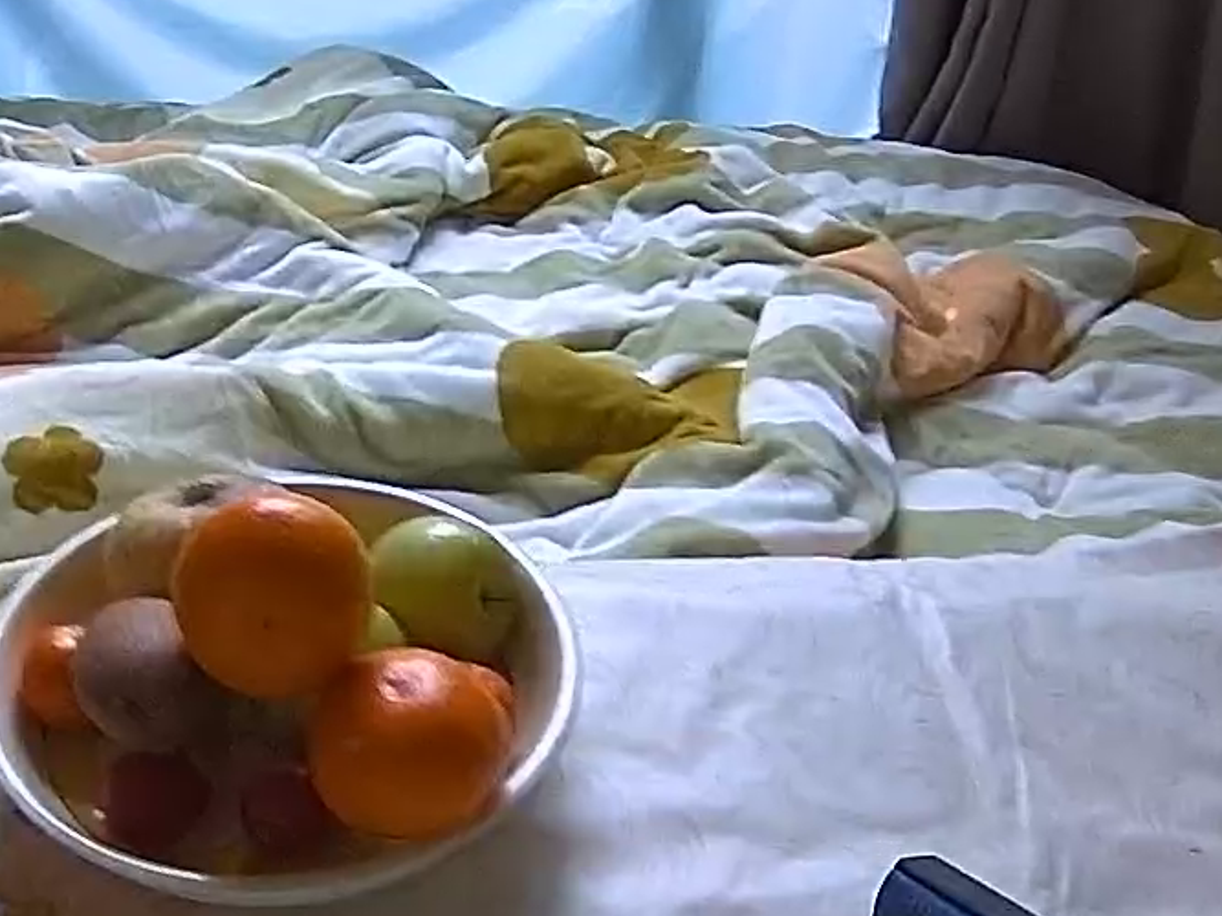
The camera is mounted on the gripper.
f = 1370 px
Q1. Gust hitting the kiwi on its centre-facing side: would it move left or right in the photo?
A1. left

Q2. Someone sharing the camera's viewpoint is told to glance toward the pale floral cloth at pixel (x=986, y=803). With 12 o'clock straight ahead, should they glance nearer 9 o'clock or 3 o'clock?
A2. 3 o'clock

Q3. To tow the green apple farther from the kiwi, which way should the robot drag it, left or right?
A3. right

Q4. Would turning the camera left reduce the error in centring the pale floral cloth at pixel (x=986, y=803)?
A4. no

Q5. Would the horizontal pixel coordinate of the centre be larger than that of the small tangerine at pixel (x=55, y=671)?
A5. yes

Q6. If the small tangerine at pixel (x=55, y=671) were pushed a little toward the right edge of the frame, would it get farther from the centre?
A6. no

